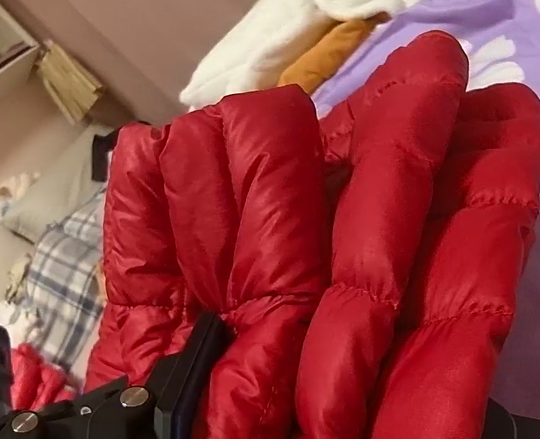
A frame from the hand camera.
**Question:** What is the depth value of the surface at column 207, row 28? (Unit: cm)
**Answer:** 137.7 centimeters

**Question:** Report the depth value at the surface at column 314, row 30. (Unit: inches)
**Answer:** 22.8 inches

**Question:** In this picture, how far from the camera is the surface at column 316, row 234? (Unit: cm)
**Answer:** 9.7 centimeters

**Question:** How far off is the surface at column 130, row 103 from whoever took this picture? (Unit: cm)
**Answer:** 173.2 centimeters

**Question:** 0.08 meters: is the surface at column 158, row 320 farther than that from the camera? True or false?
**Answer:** true

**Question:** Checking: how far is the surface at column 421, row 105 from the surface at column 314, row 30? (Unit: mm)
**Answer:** 556 millimeters

